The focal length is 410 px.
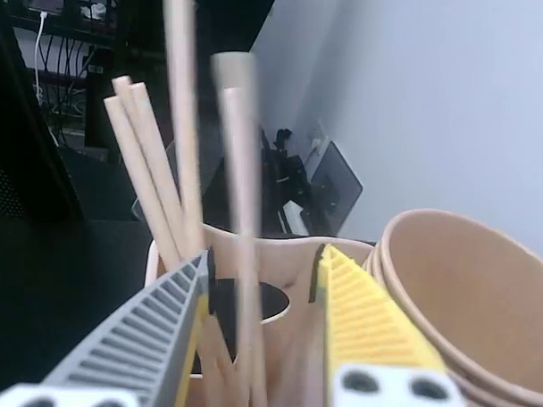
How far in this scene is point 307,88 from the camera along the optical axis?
1.17 metres

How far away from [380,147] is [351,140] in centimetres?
10.7

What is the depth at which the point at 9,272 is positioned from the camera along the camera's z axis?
0.930ft

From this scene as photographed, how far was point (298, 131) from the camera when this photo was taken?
3.923ft

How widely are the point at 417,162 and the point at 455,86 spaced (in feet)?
0.47

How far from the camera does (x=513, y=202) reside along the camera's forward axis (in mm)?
585

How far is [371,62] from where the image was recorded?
3.006 feet

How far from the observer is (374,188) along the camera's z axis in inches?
33.77

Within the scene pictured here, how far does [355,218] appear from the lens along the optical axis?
2.959ft

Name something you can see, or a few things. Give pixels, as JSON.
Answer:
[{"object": "cups", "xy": [463, 290]}, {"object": "upright chopstick", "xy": [241, 210]}]

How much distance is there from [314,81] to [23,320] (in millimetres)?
1015

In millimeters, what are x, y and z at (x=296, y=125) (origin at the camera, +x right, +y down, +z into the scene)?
(76, -233, 1206)

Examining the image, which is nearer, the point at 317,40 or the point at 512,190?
the point at 512,190

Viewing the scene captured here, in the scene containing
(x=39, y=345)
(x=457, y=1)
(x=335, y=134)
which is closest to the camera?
(x=39, y=345)

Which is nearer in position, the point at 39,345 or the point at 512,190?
the point at 39,345

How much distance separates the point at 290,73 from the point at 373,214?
2.064 ft

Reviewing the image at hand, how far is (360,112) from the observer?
0.93 m

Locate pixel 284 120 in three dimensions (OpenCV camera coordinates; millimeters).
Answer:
(41, -266, 1288)
